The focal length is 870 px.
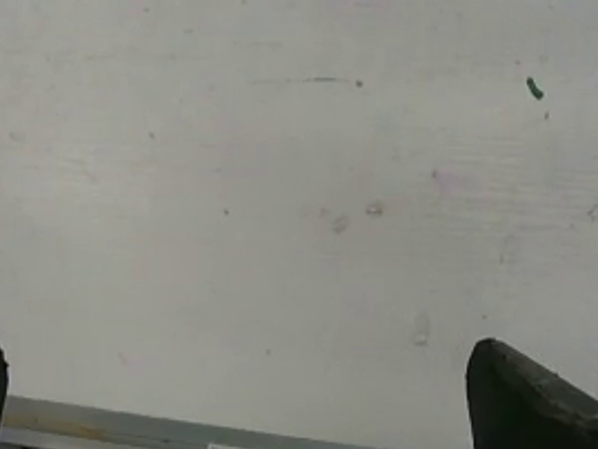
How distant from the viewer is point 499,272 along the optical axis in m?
0.327

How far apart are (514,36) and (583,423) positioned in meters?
0.216

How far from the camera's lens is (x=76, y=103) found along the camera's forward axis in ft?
1.196

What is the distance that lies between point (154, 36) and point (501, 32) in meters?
0.133

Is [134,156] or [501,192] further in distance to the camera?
[134,156]

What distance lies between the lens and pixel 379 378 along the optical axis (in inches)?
14.10

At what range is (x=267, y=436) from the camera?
1.267 feet

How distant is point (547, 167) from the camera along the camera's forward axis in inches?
12.18

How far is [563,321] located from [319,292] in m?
0.095

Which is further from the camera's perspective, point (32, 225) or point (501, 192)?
point (32, 225)

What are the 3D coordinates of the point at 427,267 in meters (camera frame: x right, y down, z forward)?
(0.049, 0.017, 0.336)

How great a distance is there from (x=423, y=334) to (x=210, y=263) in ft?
0.307

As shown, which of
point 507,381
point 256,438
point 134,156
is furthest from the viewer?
point 256,438

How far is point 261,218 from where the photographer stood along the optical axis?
1.158ft

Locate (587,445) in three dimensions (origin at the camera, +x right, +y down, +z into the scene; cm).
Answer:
(3.3, 2.5, 9.8)

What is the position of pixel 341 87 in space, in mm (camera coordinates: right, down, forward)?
(15, -50, 325)

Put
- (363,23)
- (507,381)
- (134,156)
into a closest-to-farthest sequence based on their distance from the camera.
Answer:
(507,381) → (363,23) → (134,156)

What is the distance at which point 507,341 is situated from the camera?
0.334 metres

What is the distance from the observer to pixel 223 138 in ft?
1.139

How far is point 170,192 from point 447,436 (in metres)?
0.153

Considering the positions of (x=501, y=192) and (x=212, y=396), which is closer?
(x=501, y=192)

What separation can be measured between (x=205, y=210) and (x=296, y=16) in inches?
3.46

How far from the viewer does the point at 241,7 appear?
328 millimetres
